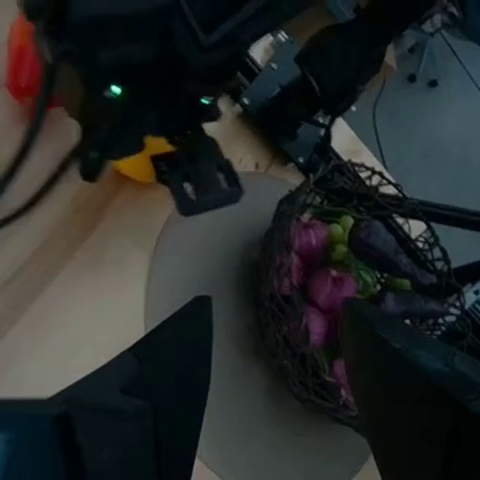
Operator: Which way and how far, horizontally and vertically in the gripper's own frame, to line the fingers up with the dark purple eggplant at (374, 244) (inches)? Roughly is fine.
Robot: Move 5 inches to the right and 3 inches down.
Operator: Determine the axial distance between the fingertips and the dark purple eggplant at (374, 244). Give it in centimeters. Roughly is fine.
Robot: 29 centimeters more.
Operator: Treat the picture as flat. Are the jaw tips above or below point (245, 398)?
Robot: The jaw tips appear above point (245, 398) in the picture.
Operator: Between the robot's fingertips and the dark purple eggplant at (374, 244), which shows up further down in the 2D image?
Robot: In the 2D image, the robot's fingertips appear further down.
